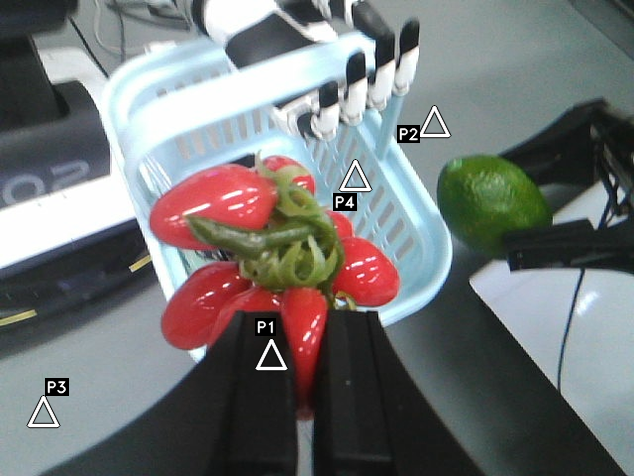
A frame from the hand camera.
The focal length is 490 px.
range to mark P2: 182.5 cm.
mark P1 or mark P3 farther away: Mark P3.
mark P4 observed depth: 54.1 cm.
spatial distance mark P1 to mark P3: 103.2 cm.
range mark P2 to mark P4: 138.9 cm.
